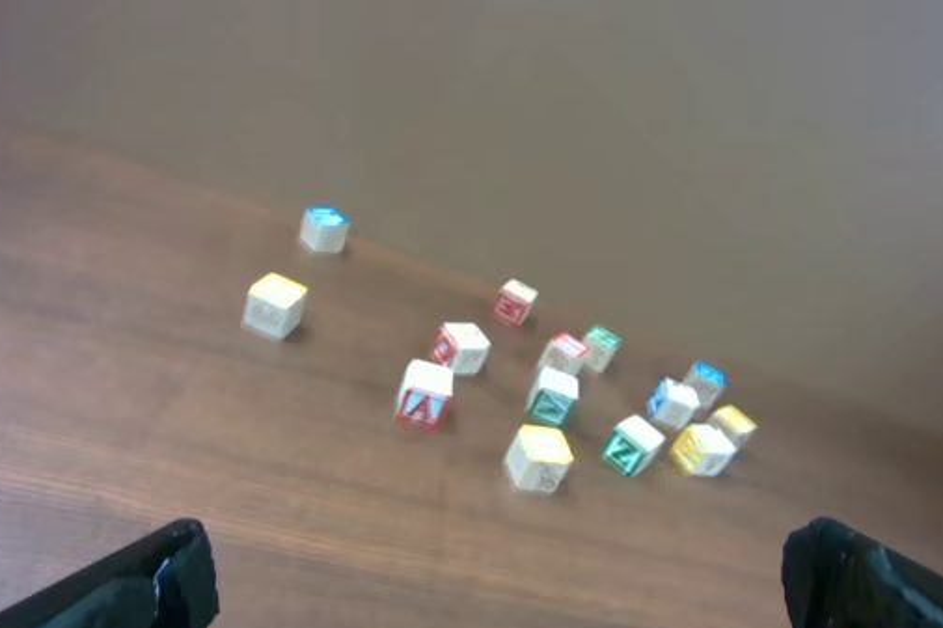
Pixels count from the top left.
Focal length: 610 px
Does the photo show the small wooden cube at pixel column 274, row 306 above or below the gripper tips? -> above
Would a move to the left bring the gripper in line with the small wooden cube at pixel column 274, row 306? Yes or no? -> yes
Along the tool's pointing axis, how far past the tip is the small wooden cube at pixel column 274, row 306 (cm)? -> 30.0 cm
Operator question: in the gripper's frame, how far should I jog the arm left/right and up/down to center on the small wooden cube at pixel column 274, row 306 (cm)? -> left by 15.7 cm / down by 8.7 cm
